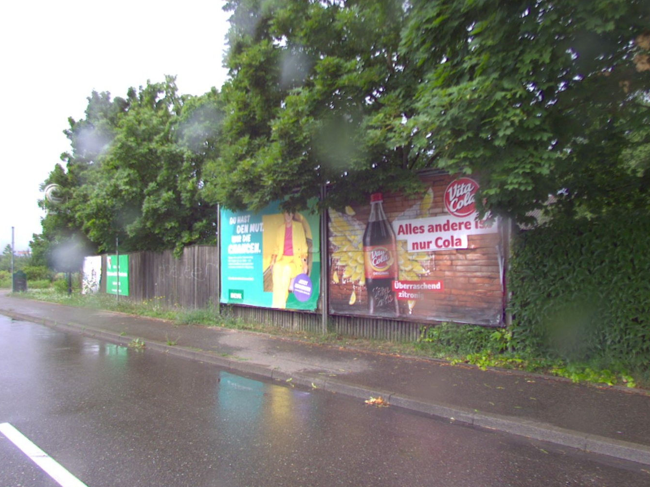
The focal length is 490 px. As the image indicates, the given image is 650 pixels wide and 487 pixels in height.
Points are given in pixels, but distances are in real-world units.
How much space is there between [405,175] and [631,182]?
3.66 meters

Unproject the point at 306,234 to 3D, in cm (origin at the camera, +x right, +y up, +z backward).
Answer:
(-41, 18, -1035)

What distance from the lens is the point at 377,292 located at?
29.7ft

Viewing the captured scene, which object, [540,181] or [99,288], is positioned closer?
[540,181]

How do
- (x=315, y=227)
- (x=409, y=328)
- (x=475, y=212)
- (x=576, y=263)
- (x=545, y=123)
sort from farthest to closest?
(x=315, y=227)
(x=409, y=328)
(x=475, y=212)
(x=576, y=263)
(x=545, y=123)

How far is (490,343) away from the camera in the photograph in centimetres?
754

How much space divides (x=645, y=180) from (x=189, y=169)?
1081cm

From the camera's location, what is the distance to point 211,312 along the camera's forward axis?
1175cm

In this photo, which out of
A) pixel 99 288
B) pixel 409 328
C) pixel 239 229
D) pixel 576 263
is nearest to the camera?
pixel 576 263

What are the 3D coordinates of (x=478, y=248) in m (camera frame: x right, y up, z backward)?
(2.42, -0.08, -7.81)

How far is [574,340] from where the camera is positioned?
6758 millimetres

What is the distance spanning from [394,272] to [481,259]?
5.45 ft

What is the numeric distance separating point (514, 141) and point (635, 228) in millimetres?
2466

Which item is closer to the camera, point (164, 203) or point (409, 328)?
point (409, 328)

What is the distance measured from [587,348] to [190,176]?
1090 centimetres

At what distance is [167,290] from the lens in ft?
48.7

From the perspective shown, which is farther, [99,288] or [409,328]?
[99,288]

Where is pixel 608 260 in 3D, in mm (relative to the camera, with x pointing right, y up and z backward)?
(3730, -218, -6605)

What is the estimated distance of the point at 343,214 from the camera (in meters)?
9.63

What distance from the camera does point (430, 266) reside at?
27.5ft

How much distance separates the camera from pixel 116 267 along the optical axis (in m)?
18.4

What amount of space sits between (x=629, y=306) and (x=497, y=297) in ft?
5.60

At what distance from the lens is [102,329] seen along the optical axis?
11.1 metres
